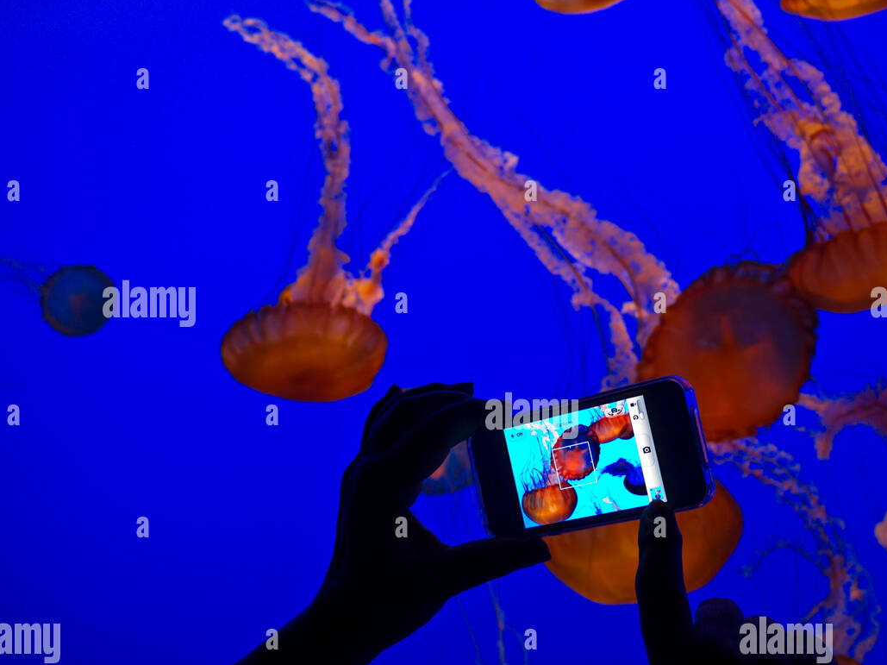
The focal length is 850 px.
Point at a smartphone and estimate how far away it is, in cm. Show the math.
Location: (590, 457)
Endpoints: (476, 478), (702, 437)
Apparent size = sqrt((702 - 476)^2 + (478 - 437)^2) = 230 px
True size: about 11.6 cm
Distance from the camera = focal length * true size / apparent size = 850 * 11.6 / 230 = 42.9 cm
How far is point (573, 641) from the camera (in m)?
0.531
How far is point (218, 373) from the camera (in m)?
0.543
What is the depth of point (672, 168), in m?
0.524
